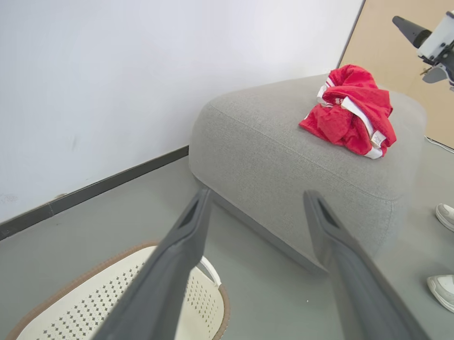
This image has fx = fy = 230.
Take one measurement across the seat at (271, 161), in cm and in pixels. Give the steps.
Real size ≈ 55.4 cm
Opposite edges: (190, 141), (413, 196)
Size in pixels = sqrt((413 - 190)^2 + (196 - 141)^2) = 230 px
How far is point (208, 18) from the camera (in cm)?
69.1
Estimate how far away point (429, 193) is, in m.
1.139
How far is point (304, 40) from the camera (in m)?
1.231
